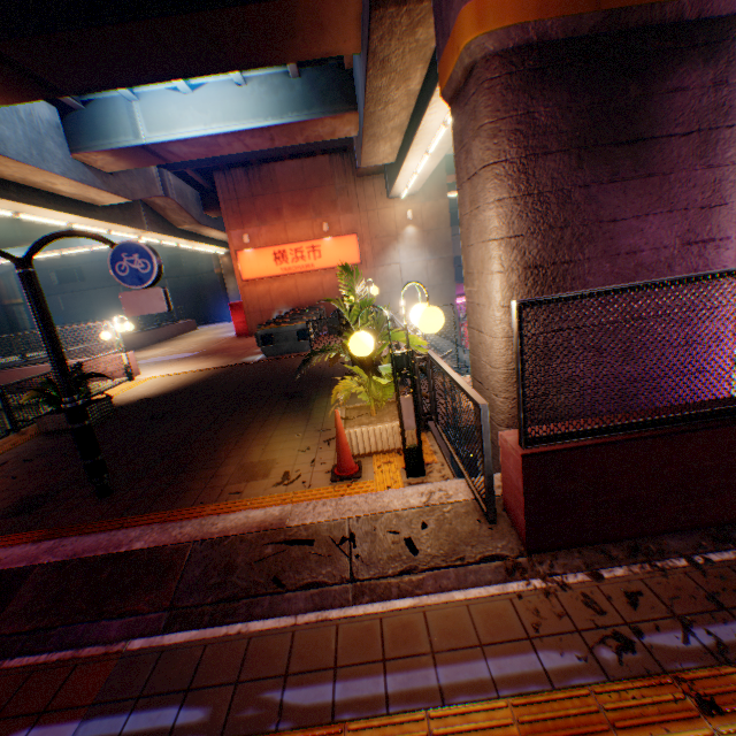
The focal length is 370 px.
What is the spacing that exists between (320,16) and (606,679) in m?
10.8

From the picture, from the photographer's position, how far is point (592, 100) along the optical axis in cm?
389

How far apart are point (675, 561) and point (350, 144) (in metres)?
21.4

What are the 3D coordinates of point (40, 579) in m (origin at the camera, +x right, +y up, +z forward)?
(-3.23, -2.08, 3.63)

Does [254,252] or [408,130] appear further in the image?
[254,252]

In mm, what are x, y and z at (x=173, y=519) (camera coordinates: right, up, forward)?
(-2278, -1767, 4301)

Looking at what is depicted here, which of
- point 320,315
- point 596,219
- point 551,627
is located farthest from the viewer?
point 320,315

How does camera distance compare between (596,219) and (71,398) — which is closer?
(596,219)

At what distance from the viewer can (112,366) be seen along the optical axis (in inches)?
537

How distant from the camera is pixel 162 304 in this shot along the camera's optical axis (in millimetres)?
4496

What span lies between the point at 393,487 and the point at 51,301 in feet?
184

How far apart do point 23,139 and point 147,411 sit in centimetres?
879

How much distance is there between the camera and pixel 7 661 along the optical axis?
2996mm

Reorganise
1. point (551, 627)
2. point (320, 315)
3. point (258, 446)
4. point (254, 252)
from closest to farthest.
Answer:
1. point (551, 627)
2. point (258, 446)
3. point (320, 315)
4. point (254, 252)

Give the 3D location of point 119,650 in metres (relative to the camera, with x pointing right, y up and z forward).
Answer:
(-2.00, -2.26, 2.95)

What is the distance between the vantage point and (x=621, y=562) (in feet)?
10.0

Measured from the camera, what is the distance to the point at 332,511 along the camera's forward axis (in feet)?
12.9

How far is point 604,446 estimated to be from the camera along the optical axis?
9.90 feet

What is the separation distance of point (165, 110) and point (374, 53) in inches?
327

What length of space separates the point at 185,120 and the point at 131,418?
9960mm

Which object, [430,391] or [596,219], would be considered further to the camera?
[430,391]

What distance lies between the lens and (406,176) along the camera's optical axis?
610 inches

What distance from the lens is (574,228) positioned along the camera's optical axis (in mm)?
4188
